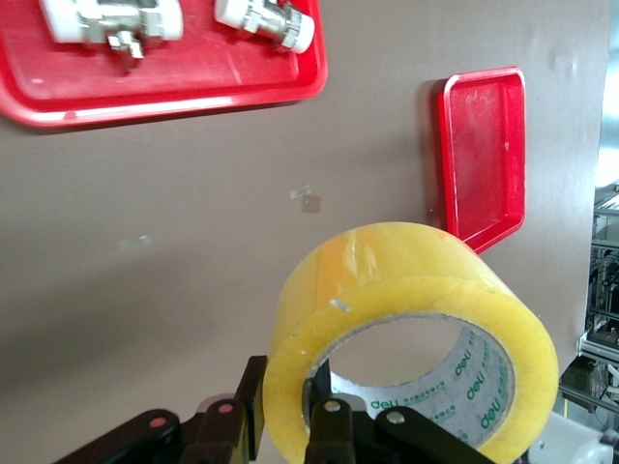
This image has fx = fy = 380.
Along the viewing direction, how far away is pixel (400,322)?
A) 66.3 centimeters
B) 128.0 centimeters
A) 66.3 centimeters
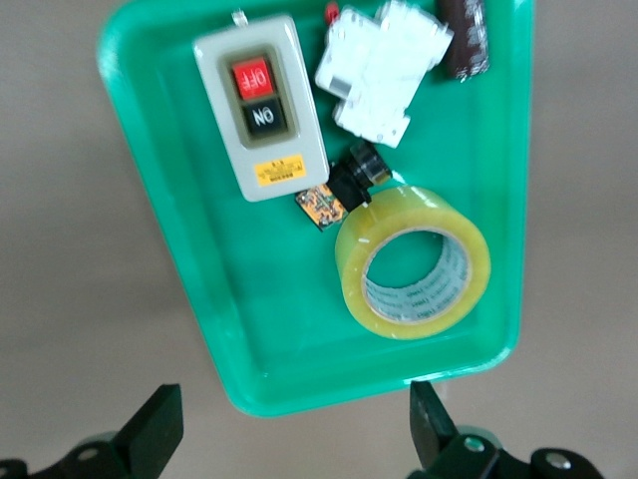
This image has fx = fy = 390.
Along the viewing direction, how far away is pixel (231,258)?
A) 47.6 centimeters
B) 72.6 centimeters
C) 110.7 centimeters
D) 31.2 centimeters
D) 31.2 centimeters
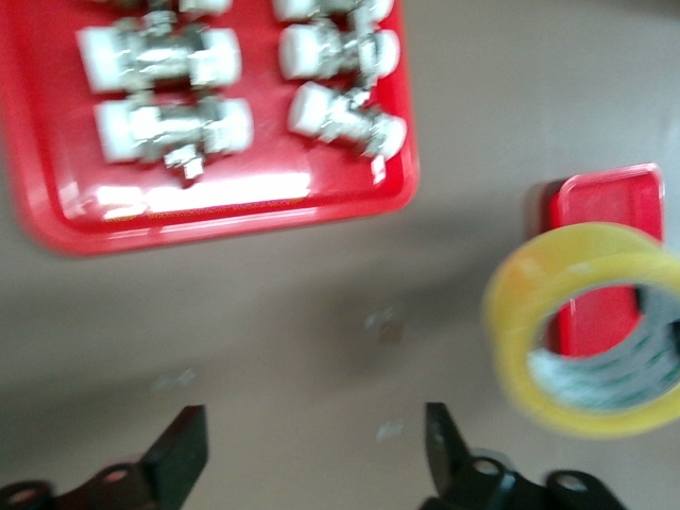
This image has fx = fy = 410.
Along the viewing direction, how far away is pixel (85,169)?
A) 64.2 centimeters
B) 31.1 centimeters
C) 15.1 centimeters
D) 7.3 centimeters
B) 31.1 centimeters
